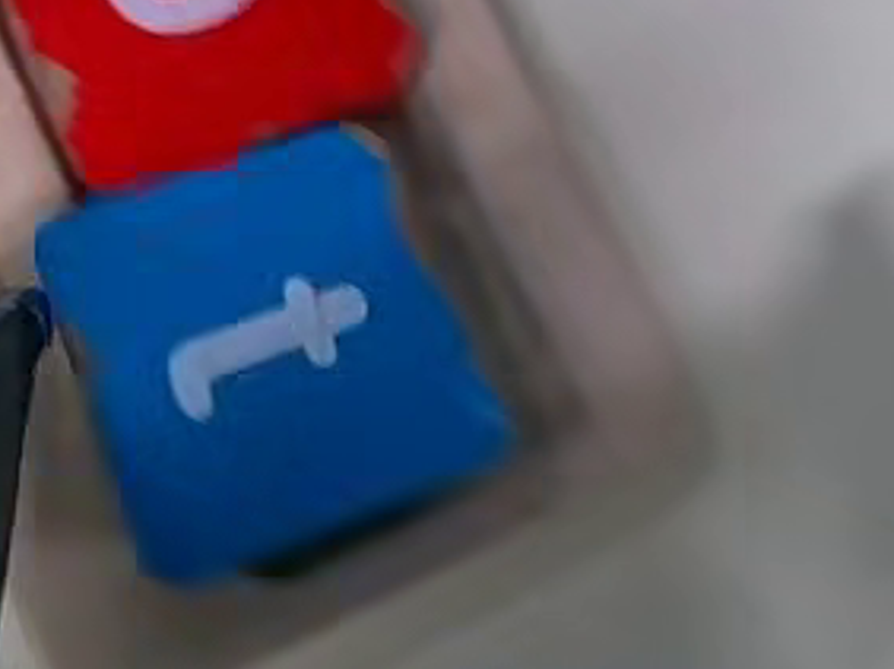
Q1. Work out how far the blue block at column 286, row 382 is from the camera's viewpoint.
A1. Approximately 100mm.

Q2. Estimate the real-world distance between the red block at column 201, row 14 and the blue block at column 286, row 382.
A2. It comes to 38mm.

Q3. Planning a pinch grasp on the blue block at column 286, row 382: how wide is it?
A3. It's about 29mm across.

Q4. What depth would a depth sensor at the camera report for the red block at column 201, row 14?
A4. 118mm from the camera.

